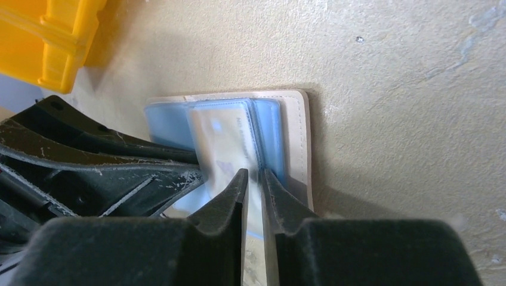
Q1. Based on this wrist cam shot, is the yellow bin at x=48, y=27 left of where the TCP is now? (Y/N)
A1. Y

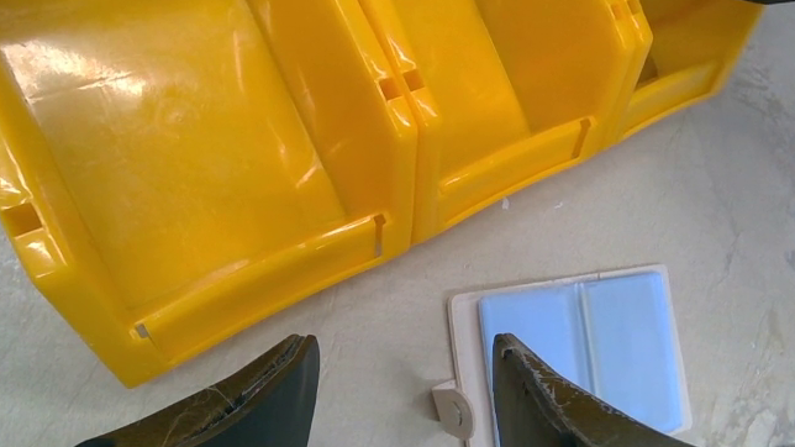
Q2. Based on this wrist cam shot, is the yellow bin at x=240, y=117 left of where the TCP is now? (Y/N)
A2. Y

